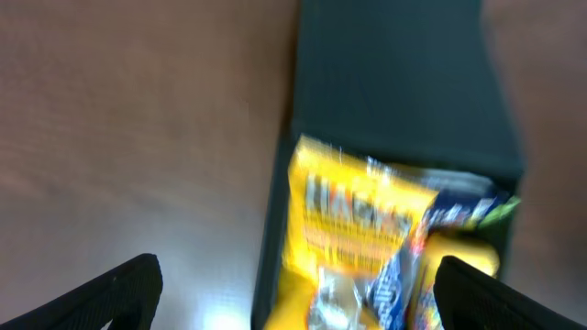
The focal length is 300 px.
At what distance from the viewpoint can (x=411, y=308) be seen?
263 millimetres

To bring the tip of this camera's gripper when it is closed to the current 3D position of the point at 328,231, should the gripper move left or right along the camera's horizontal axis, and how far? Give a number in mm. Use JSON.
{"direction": "right", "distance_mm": 27}

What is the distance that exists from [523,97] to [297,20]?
27.8cm

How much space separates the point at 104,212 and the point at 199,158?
0.096 m

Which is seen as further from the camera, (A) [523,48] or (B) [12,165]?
(A) [523,48]

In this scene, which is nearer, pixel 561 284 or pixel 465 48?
pixel 465 48

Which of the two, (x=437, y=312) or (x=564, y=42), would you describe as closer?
(x=437, y=312)

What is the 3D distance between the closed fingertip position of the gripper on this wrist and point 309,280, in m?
0.163

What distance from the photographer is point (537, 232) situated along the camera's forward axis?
1.163 ft

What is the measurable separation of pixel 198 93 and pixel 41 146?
0.140m

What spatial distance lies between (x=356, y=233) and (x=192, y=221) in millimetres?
151

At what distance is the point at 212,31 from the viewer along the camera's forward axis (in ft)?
0.912

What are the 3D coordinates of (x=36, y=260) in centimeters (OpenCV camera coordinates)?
(-22.5, 8.3, 25.5)

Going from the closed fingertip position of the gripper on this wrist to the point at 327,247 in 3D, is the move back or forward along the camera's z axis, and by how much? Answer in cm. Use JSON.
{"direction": "forward", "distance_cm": 14.8}

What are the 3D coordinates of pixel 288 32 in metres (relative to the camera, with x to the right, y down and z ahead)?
(-0.007, -0.130, 0.291)

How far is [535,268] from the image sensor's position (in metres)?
0.355

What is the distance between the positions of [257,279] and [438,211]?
18.0 cm

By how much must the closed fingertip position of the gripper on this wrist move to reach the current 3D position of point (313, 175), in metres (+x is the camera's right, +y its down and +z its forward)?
(0.014, -0.026, 0.138)

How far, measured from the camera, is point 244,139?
0.286 m

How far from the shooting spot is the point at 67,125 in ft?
0.842

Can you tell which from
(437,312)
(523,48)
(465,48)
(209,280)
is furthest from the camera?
(523,48)

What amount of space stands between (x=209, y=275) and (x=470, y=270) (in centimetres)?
25.4

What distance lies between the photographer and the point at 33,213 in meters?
0.254

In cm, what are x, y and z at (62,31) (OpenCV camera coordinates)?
(-20.1, -11.6, 25.4)

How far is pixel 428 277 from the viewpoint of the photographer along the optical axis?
0.841ft

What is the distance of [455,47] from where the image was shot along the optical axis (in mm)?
320

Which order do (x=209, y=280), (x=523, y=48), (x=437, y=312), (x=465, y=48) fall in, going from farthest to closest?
(x=523, y=48), (x=465, y=48), (x=209, y=280), (x=437, y=312)
